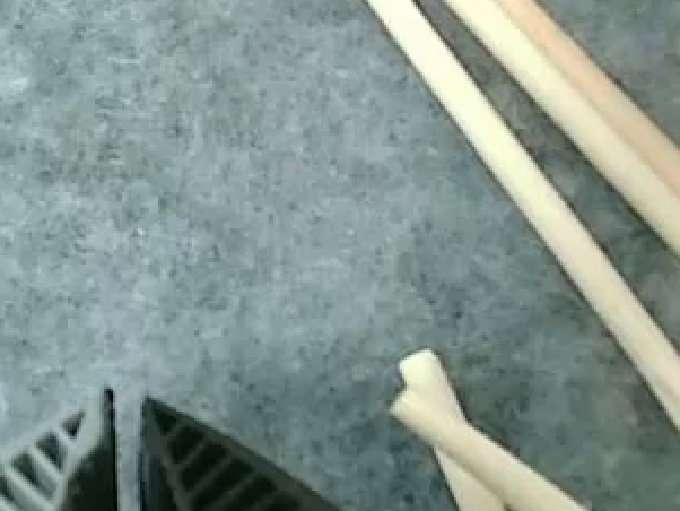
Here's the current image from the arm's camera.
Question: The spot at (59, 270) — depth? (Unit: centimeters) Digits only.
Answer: 15.3

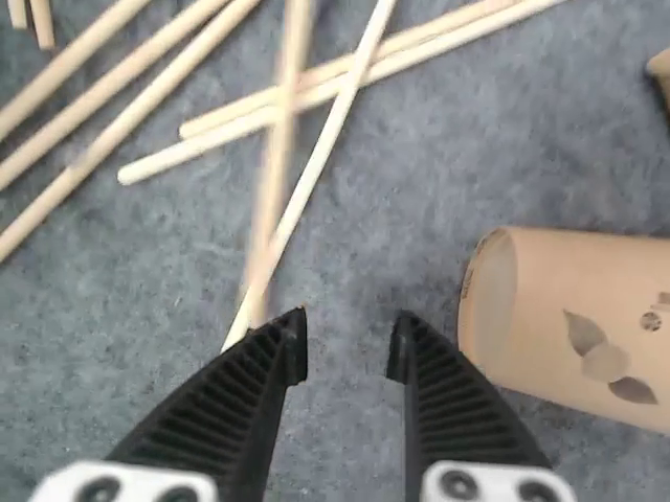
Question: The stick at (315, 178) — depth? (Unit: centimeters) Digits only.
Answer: 16.8

